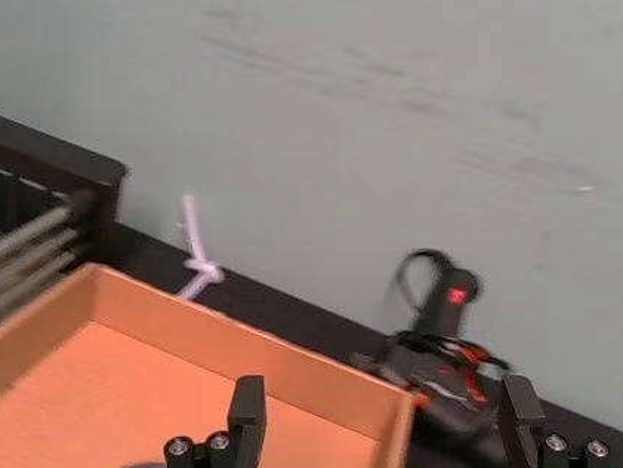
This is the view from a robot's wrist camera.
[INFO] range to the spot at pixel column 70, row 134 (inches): 18
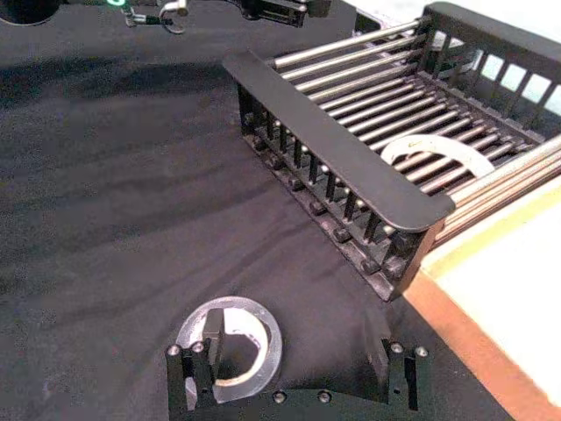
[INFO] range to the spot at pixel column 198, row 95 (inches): 16
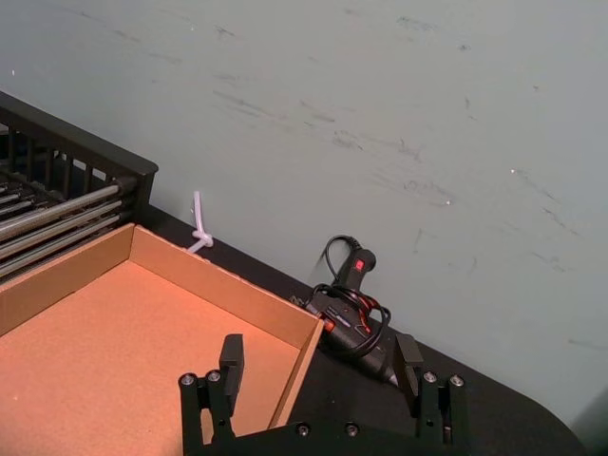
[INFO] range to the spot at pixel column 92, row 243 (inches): 12
